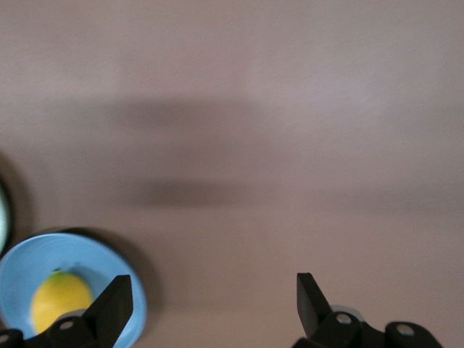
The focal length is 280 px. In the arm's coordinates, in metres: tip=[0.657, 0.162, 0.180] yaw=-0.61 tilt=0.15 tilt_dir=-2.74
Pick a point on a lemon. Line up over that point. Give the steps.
Lemon: at (63, 293)
Spot straight below the gripper: (235, 187)
Offset right in the image ≈ -0.209 m
Offset up in the image ≈ -0.123 m
Image right, in the arm's axes = (cos(yaw), sin(yaw)) = (cos(-0.61), sin(-0.61)) = (0.820, -0.573)
Image up, in the arm's axes = (-sin(yaw), cos(yaw)) = (0.573, 0.820)
Move = offset right · image right + offset up · image up = -0.209 · (0.820, -0.573) + (-0.123) · (0.573, 0.820) = (-0.242, 0.019) m
Goal = tip + move = (0.657, 0.162) + (-0.242, 0.019) = (0.415, 0.181) m
Length of the move = √((-0.242)² + 0.019²) = 0.243 m
Lined up to begin with (within 0.02 m)? 0.243 ≥ 0.02, so no
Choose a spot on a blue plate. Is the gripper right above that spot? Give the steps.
Blue plate: at (31, 261)
Spot straight below the gripper: (235, 187)
Offset right in the image ≈ -0.275 m
Offset up in the image ≈ -0.103 m
Image right, in the arm's axes = (cos(yaw), sin(yaw)) = (cos(-0.61), sin(-0.61)) = (0.820, -0.573)
Image up, in the arm's axes = (-sin(yaw), cos(yaw)) = (0.573, 0.820)
Move = offset right · image right + offset up · image up = -0.275 · (0.820, -0.573) + (-0.103) · (0.573, 0.820) = (-0.285, 0.073) m
Goal = tip + move = (0.657, 0.162) + (-0.285, 0.073) = (0.372, 0.235) m
Length of the move = √((-0.285)² + 0.073²) = 0.294 m
Lined up (within 0.02 m)? 0.294 ≥ 0.02, so no
